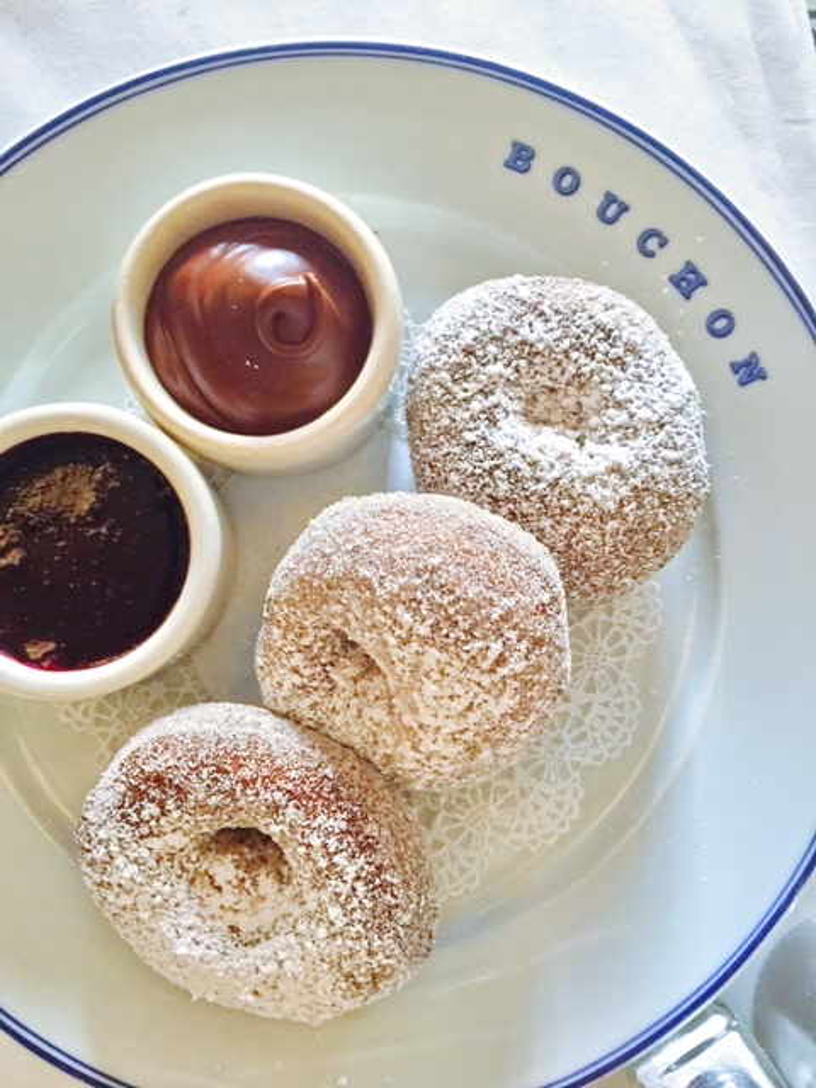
Find the distance between the white ramekin @ (320, 221) and the camera. [centimetres]
approximately 40.0cm

Estimate the distance between the camera and the powdered sugar doughnut @ (257, 864). [centimetres]
approximately 39.2cm

So how far away from us is point (79, 315) in this picture (centimetres)?
approximately 43.6cm

